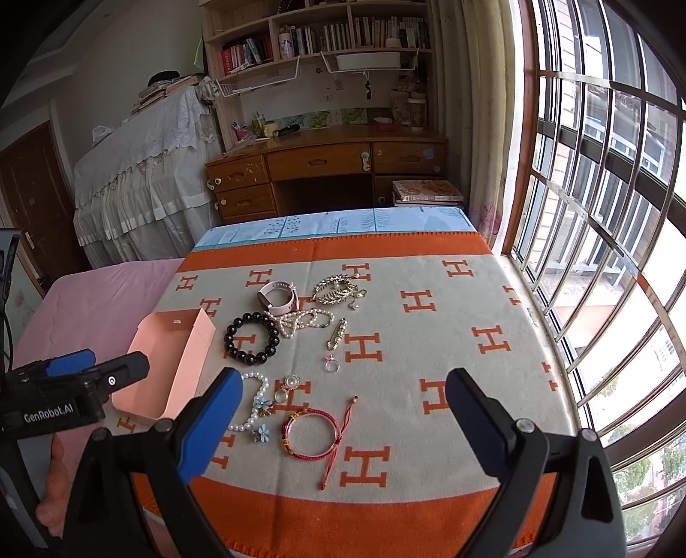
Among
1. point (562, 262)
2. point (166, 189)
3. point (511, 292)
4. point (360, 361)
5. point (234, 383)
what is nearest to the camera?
point (234, 383)

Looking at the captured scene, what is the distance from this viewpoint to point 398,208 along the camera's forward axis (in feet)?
1.94

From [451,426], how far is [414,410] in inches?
1.78

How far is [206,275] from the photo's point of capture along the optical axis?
480mm

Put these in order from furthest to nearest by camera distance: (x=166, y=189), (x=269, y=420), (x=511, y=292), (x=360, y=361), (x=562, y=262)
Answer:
(x=166, y=189) > (x=562, y=262) > (x=511, y=292) > (x=360, y=361) > (x=269, y=420)

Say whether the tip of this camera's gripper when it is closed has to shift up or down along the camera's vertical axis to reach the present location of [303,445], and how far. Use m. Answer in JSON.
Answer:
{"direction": "down", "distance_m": 0.121}

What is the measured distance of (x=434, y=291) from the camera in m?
0.38

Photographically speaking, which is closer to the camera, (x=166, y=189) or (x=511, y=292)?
(x=511, y=292)

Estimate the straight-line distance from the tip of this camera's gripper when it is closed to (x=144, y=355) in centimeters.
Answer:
13.3

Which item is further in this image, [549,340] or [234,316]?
[549,340]

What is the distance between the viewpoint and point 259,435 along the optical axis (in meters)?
0.25

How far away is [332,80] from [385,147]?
27.80 inches

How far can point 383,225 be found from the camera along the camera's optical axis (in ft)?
1.76

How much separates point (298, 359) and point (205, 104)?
151.9 cm

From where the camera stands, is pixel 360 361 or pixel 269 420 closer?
pixel 269 420

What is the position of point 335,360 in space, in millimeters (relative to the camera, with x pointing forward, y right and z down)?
(318, -11, 80)

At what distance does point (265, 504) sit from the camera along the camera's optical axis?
194mm

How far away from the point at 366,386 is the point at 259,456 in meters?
0.15

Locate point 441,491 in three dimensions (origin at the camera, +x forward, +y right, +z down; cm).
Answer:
(19.0, 9.4, 18.9)

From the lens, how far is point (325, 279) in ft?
1.40

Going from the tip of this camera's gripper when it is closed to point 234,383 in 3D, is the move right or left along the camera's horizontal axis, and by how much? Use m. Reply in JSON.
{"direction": "left", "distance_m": 0.050}

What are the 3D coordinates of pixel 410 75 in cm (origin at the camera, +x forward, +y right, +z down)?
(104.6, 37.3, -122.8)

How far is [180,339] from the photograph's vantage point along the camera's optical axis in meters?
0.36

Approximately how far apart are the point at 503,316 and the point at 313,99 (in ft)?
5.23

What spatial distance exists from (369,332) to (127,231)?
1.73 metres

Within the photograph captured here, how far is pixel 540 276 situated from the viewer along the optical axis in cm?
75.0

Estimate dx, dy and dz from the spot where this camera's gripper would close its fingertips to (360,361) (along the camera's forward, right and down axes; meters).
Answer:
(0.183, 0.019, 0.043)
